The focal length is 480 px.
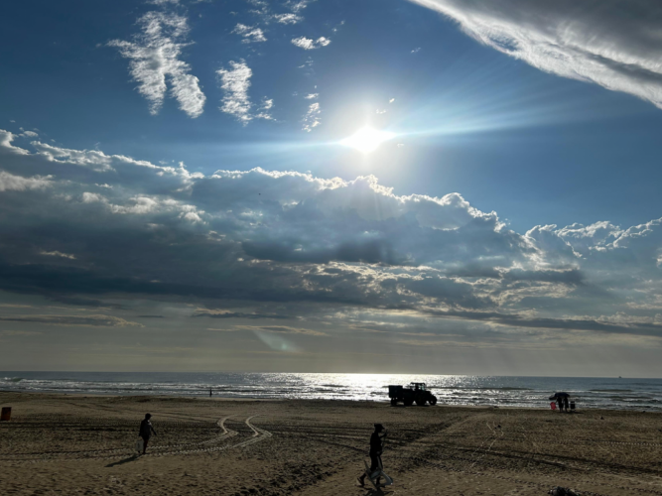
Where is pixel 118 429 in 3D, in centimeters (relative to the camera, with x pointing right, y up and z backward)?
(-1145, -979, -2538)

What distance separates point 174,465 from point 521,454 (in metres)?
14.0

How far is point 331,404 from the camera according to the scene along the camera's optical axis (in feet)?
164

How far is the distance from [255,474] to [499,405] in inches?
1947

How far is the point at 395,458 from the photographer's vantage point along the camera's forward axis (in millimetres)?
18917

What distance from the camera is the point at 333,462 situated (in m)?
17.4

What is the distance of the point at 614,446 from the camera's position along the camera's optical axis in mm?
23098

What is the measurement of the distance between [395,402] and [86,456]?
39172 millimetres

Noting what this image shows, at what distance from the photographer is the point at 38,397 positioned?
54.4 metres

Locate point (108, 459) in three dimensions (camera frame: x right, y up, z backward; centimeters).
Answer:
(-774, -739, -1638)

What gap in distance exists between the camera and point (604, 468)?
1753cm

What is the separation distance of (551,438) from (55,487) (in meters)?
23.4

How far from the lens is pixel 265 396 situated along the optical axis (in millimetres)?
67025

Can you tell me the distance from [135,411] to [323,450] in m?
24.5

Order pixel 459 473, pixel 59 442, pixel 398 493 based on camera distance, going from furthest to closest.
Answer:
1. pixel 59 442
2. pixel 459 473
3. pixel 398 493

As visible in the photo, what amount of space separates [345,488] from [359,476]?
1.71 meters

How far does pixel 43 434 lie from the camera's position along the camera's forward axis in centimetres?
2252

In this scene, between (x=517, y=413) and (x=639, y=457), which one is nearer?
(x=639, y=457)

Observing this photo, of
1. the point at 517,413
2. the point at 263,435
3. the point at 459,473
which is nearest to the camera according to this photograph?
the point at 459,473

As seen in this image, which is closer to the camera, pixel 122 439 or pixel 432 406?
pixel 122 439

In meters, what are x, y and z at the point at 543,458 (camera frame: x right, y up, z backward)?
(8.45, -8.44, -19.32)

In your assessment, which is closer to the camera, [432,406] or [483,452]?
[483,452]

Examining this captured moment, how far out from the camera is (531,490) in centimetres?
1370
